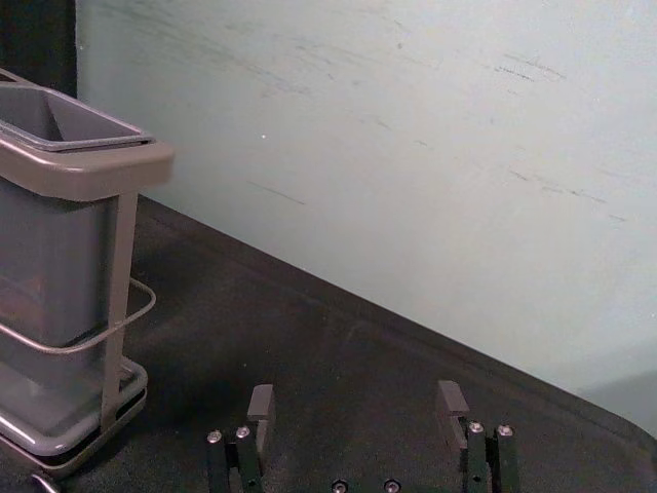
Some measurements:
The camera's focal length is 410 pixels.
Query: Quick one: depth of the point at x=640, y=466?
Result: 13.2 inches.
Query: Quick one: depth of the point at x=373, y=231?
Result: 28.6 inches.
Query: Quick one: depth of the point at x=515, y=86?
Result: 22.8 inches.
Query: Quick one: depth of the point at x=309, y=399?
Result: 11.7 inches.
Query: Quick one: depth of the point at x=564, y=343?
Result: 27.1 inches.
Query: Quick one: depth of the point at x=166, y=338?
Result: 12.2 inches.
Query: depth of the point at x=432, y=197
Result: 26.5 inches.
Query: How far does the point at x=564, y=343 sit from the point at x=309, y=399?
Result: 22.6 inches.
